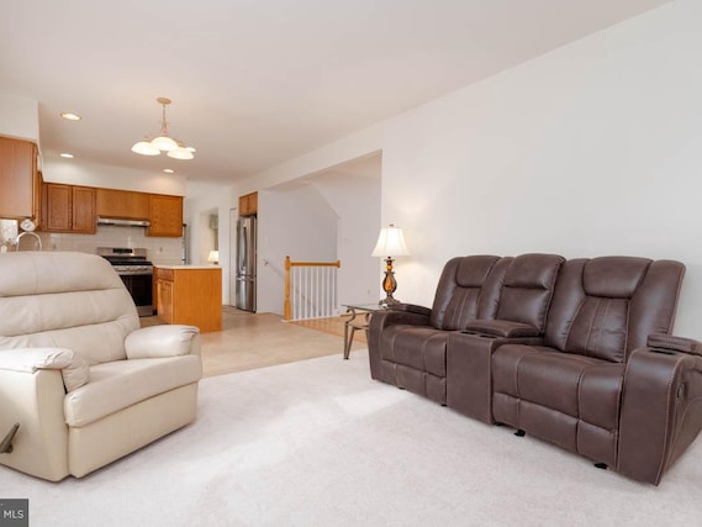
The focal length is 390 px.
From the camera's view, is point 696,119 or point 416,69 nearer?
point 696,119

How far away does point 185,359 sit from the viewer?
2.17m

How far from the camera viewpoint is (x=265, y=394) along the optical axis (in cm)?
280

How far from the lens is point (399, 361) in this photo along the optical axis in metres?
2.86

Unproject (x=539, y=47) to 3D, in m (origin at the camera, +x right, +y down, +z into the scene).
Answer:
(1.39, -1.60, 2.95)

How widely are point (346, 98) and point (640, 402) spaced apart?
3.29 metres

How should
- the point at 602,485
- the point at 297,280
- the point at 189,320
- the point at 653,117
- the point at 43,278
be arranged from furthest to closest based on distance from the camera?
the point at 297,280
the point at 189,320
the point at 653,117
the point at 43,278
the point at 602,485

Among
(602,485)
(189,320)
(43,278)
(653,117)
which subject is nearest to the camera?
(602,485)

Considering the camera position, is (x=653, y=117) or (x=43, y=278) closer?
(x=43, y=278)

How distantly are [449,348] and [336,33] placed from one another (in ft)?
7.41

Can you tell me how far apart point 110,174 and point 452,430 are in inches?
265

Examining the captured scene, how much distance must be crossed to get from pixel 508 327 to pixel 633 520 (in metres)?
1.08

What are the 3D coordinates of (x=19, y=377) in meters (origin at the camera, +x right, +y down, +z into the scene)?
(-1.41, 0.48, 1.61)

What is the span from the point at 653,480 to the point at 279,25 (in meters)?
3.19

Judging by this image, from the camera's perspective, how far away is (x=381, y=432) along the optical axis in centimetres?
223

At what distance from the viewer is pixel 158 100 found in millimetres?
3760

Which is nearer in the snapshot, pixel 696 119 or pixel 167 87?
pixel 696 119

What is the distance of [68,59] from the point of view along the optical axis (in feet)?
9.86

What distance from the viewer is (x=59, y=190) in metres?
6.04

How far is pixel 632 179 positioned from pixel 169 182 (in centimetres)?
685

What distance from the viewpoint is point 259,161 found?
6134 mm

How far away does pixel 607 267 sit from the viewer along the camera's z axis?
95.1 inches

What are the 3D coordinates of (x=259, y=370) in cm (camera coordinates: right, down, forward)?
(-80, 94, 340)
